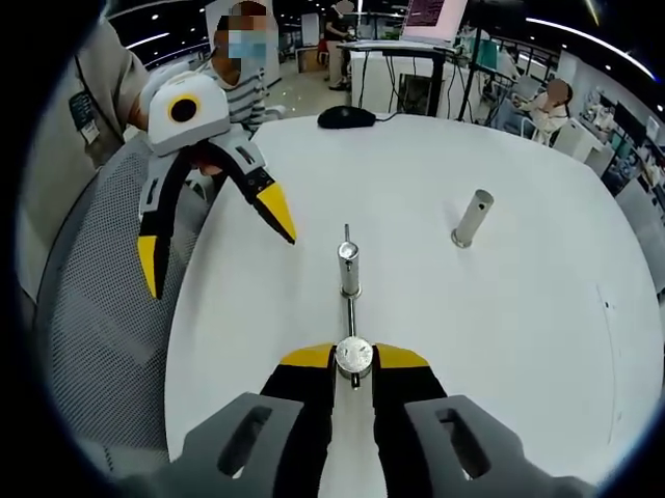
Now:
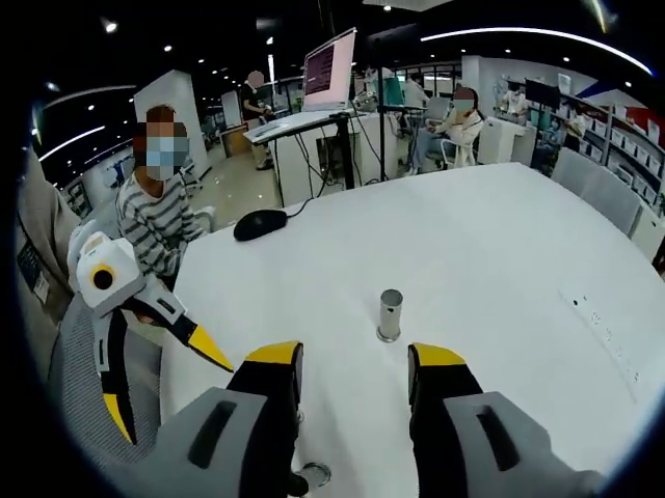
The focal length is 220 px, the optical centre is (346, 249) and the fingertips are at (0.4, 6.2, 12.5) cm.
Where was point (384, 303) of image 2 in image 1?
[477, 198]
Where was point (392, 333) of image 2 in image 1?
[465, 238]
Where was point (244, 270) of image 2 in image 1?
[323, 154]
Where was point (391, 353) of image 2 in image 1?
[459, 257]
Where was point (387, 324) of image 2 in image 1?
[467, 224]
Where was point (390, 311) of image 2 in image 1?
[480, 208]
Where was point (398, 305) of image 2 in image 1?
[488, 205]
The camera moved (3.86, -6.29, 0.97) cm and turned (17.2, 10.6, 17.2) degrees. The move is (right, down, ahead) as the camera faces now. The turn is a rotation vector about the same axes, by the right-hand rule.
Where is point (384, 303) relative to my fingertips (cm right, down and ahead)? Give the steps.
In image 1: (477, 198)
Lens distortion: too large to triangulate
Depth ≈ 17.8 cm
Right of the camera = (x − centre x) × depth / focal length = (384 − 346) × 17.8 / 220 = 3.1 cm
Down from the camera = (y − centre y) × depth / focal length = (303 − 249) × 17.8 / 220 = 4.4 cm
From the fingertips = (right, down, depth) − fingertips = (3.1, 4.4, 17.8) − (0.4, 6.2, 12.5) = (2.7, -1.8, 5.3) cm
Between the fingers? no
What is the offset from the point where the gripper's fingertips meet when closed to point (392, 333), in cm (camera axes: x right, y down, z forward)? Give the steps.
In image 1: (465, 238)
Lens distortion: too large to triangulate
Depth ≈ 20.6 cm
Right of the camera ≈ 4.6 cm
Down from the camera ≈ 8.4 cm
From the fingertips = (right, down, depth) − fingertips = (4.6, 8.4, 20.6) − (0.4, 6.2, 12.5) = (4.2, 2.2, 8.1) cm
Between the fingers? no
